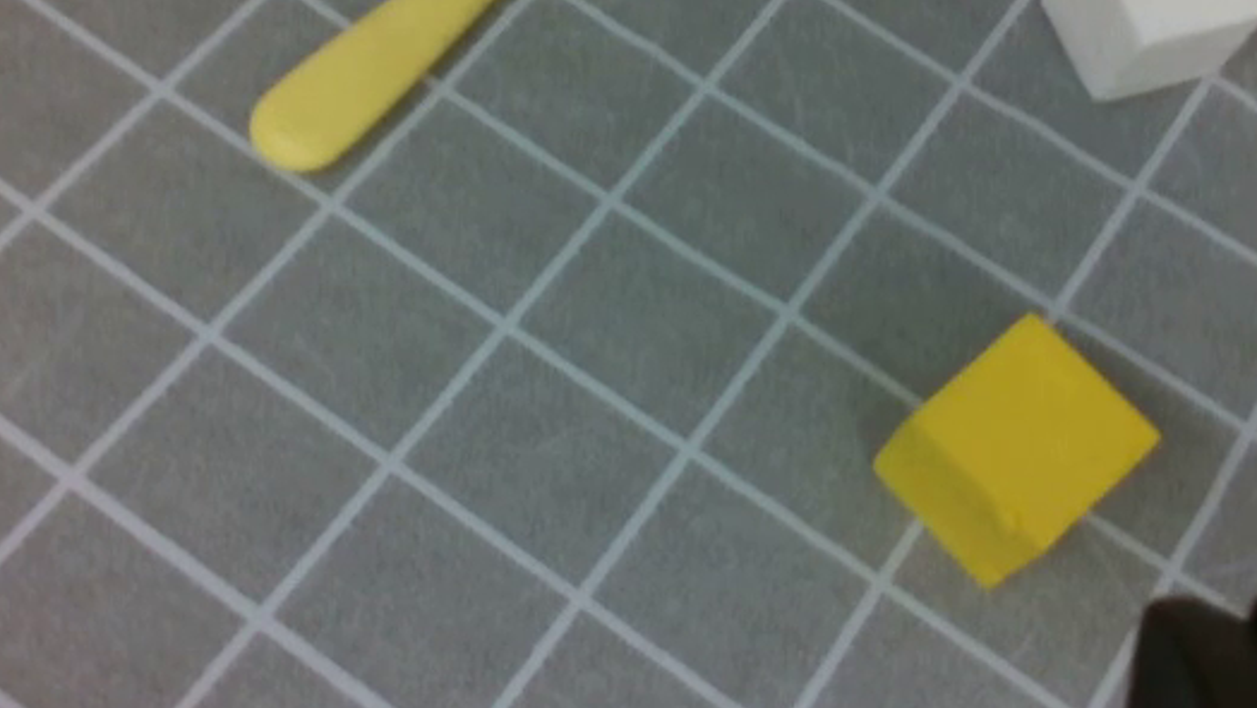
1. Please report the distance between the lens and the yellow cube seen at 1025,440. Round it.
30 centimetres
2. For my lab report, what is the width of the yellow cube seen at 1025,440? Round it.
5 centimetres
